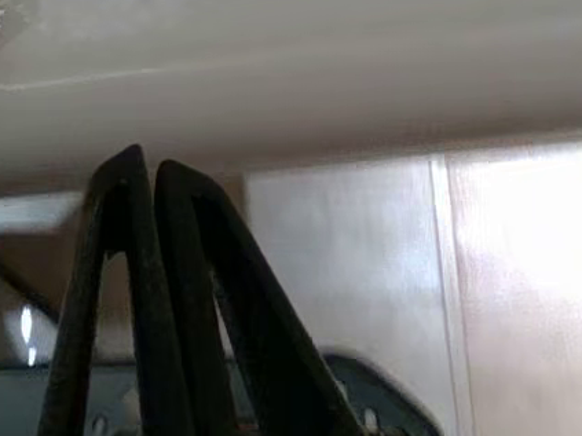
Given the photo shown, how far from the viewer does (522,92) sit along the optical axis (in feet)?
0.948

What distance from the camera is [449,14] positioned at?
28.7 centimetres

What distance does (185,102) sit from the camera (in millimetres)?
278

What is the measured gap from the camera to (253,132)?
0.281 metres

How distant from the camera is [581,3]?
29.1cm
